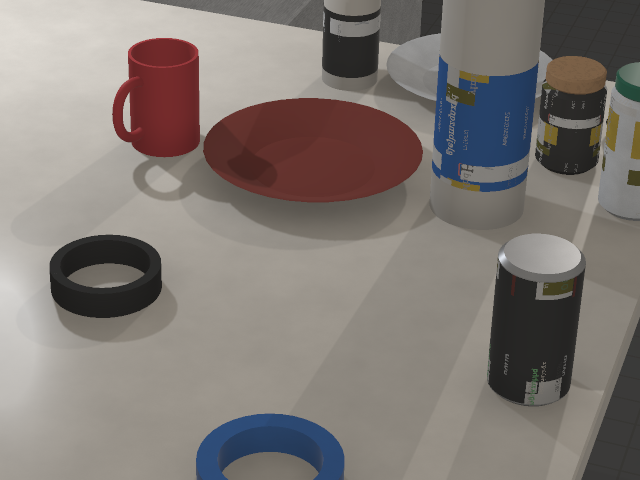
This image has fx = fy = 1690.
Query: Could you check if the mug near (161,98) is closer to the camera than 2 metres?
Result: yes
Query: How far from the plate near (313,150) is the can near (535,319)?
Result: 0.45 metres
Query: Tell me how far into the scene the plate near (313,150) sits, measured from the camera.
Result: 1.65 metres
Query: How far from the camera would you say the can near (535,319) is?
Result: 1.26 metres
